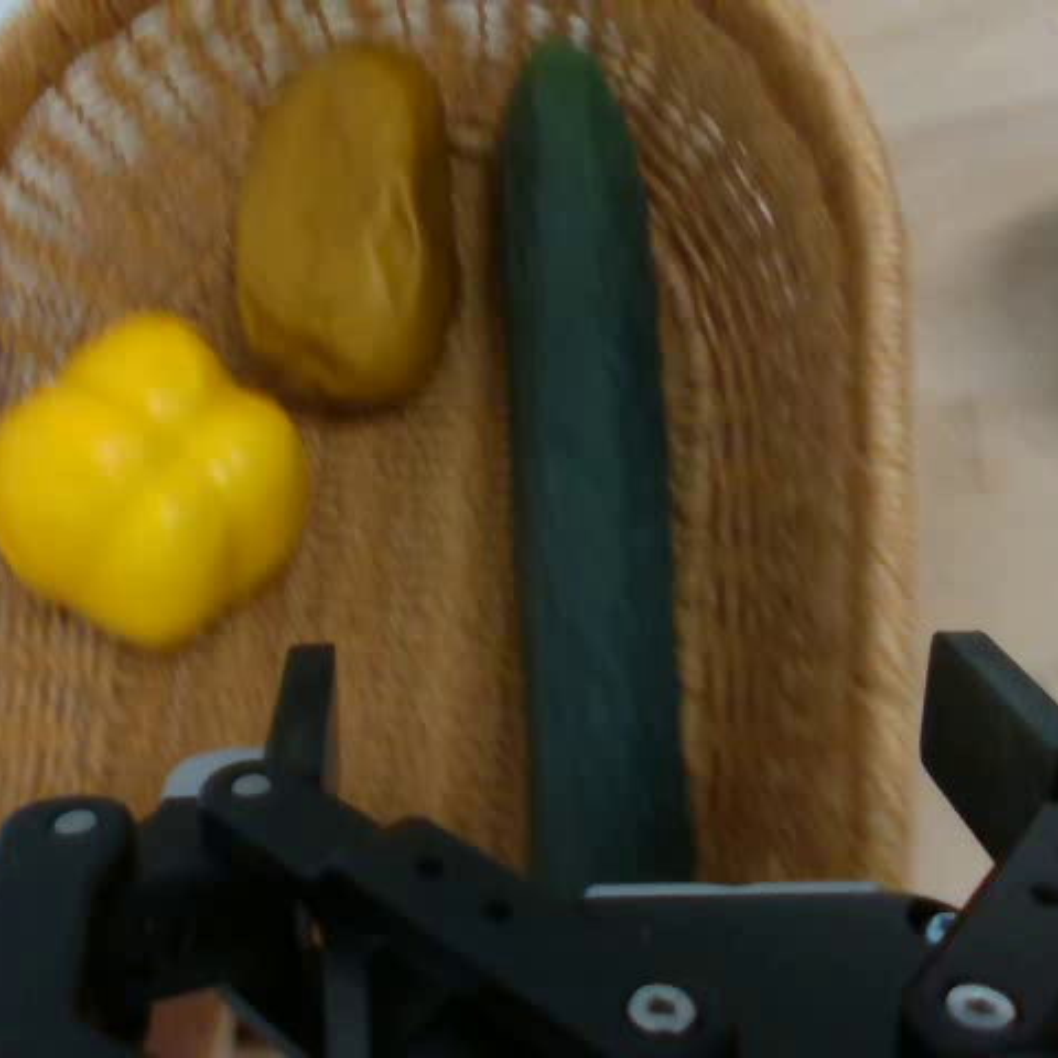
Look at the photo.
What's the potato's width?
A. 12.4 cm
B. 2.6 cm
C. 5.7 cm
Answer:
C
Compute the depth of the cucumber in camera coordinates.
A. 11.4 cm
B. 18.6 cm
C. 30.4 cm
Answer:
C
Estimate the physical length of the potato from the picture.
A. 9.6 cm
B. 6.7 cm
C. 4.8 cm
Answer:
A
